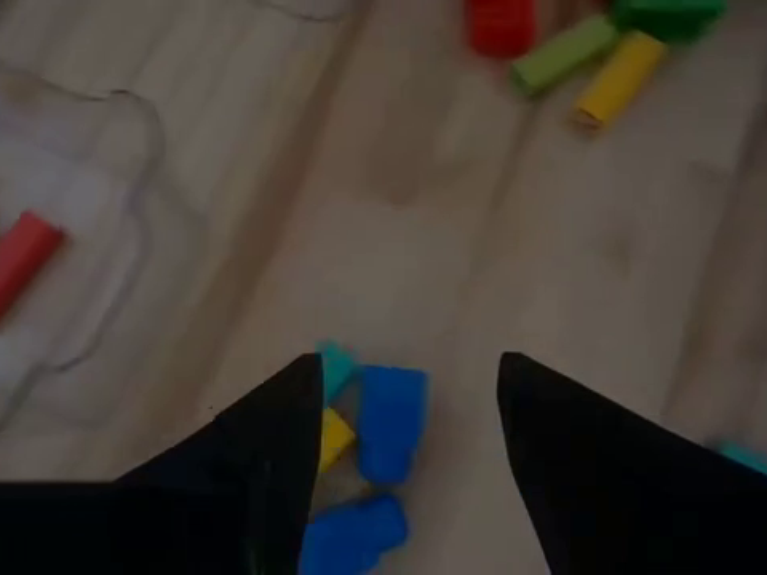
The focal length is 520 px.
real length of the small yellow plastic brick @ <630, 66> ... 7 cm
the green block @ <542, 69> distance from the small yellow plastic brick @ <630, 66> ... 6 cm
